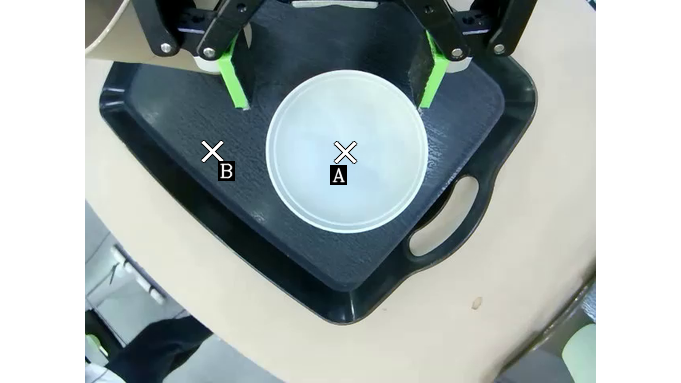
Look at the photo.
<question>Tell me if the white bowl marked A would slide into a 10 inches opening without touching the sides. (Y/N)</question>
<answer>Y.</answer>
